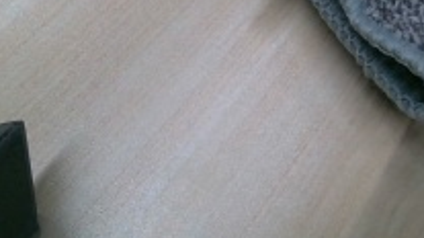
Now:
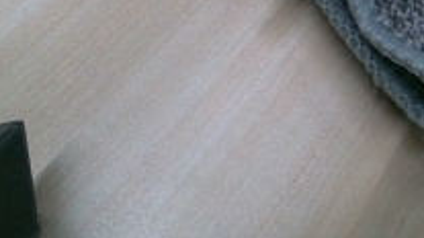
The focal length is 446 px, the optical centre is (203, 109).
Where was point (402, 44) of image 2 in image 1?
[391, 35]
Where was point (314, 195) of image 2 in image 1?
[306, 186]
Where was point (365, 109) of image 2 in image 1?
[356, 101]
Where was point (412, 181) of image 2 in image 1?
[403, 171]
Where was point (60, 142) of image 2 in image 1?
[54, 137]
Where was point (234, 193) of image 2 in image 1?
[227, 185]
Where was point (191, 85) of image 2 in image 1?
[183, 79]
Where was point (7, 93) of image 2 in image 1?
[0, 89]
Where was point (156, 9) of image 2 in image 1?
[148, 4]
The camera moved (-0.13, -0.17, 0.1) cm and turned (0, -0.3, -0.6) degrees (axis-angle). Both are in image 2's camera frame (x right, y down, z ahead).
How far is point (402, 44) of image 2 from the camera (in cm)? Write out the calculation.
Match in image 1: (391, 35)
Lens distortion: small
With the camera's turn undone = (391, 35) rotated by (0, 0.3, 0.6) degrees = (395, 37)
Disparity in x = 395 - 402 = -7 px, too small to triangulate
Estimated depth ≈ 10.1 cm
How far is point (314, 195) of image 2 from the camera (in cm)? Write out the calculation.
Match in image 1: (306, 186)
Lens distortion: small
With the camera's turn undone = (306, 186) rotated by (0, 0.3, 0.6) degrees = (308, 187)
Disparity in y = 187 - 195 = -8 px, too small to triangulate
Estimated depth ≈ 10.6 cm
